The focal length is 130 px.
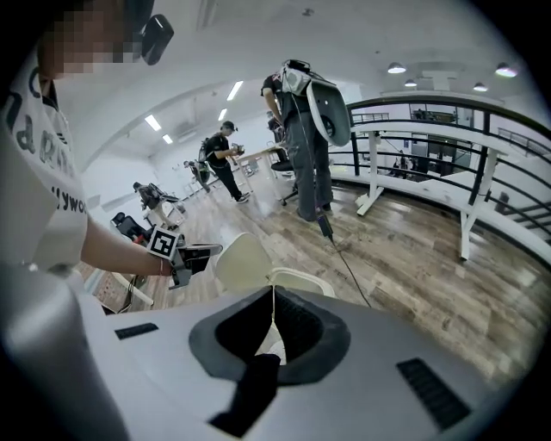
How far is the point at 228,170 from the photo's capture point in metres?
2.169

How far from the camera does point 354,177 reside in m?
1.551

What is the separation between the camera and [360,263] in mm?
780

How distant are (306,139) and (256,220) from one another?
3.775ft

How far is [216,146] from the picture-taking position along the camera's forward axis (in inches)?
72.73

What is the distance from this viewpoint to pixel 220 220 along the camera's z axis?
83.76 inches

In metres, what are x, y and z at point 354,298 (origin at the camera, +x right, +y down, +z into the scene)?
(0.468, 0.451, 0.627)

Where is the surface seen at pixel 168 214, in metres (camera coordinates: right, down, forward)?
(-3.990, -0.255, 4.088)

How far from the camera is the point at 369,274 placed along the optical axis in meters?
0.693

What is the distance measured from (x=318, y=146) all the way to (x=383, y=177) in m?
1.076

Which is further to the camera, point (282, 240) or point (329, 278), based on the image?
point (282, 240)

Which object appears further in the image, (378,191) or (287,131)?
(378,191)

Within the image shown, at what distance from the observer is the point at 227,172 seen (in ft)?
7.134

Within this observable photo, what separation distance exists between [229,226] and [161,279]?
126.1 centimetres

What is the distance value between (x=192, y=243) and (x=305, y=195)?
1846 mm

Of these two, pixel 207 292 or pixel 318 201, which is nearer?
pixel 207 292

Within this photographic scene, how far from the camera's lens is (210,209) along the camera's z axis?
2817 mm
